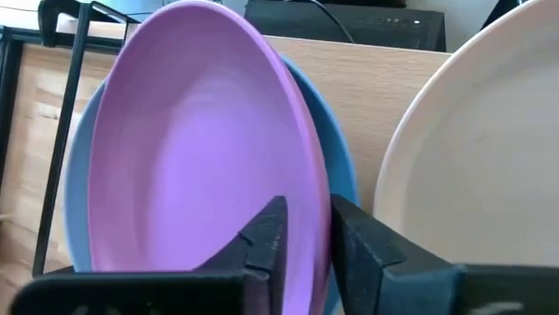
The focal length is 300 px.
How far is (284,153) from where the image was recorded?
13.2 cm

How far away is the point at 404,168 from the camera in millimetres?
132

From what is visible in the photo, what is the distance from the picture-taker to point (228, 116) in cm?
15.7

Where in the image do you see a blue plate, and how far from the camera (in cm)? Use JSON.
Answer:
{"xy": [342, 175], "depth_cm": 13.4}

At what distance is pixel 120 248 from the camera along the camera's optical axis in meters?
0.202

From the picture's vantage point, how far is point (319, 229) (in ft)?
0.296

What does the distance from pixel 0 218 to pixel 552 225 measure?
0.729 metres

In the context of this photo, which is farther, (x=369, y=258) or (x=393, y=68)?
(x=393, y=68)

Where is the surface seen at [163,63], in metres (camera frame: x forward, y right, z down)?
(0.172, -0.067, -0.054)

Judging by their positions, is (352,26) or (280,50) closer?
(280,50)

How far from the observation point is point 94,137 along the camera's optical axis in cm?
19.9

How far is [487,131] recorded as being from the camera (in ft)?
0.421

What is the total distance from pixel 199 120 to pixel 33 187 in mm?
500

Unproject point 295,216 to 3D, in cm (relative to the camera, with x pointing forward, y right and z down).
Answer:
(12.7, 0.7, 2.5)

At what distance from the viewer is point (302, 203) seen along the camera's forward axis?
0.123m

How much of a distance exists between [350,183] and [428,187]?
36 mm

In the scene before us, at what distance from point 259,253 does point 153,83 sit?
153 mm
